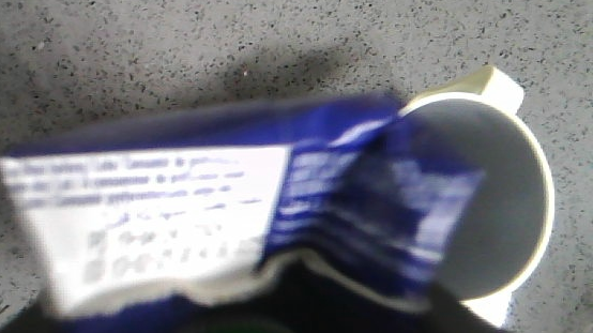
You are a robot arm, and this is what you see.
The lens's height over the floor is 11.5 inches.
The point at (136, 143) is 8.7 inches above the floor.
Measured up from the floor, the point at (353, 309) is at 8.1 inches.
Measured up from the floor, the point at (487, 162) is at 3.1 inches.
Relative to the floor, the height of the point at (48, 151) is 8.7 inches.
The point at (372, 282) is 8.3 inches above the floor.
